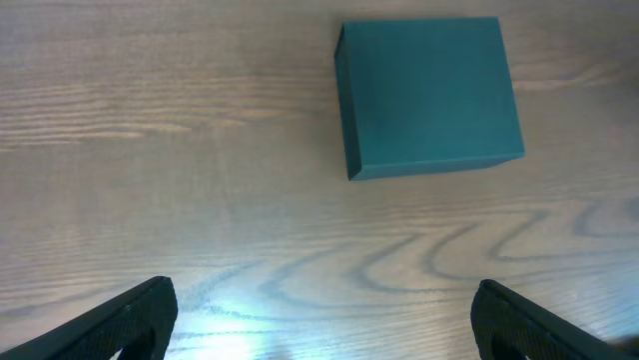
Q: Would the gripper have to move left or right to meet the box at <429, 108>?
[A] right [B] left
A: [A] right
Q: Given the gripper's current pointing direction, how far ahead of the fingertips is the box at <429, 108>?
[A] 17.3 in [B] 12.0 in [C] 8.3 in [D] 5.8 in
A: [B] 12.0 in
